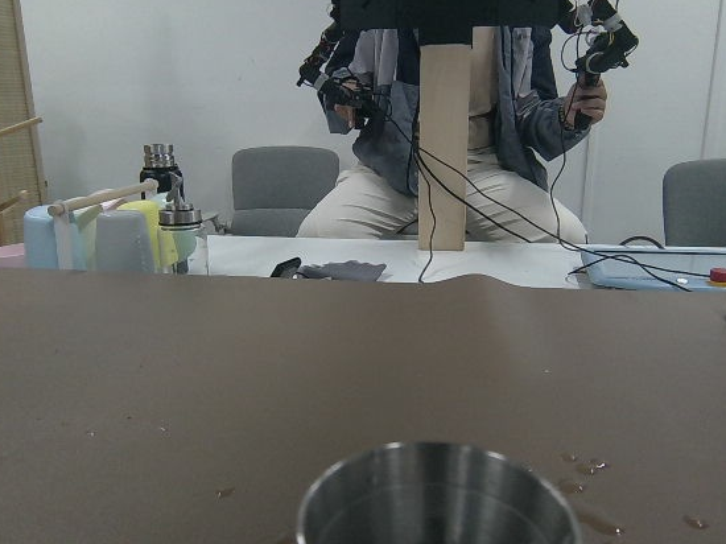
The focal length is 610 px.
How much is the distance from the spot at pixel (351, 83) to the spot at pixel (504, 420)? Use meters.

1.191 m

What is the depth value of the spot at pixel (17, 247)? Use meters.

0.866 m

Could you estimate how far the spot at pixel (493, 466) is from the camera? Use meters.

0.244 m

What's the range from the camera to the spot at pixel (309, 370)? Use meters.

0.442 m

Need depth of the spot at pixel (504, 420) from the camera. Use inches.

14.6 in

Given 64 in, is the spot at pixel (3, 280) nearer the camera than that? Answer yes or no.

yes

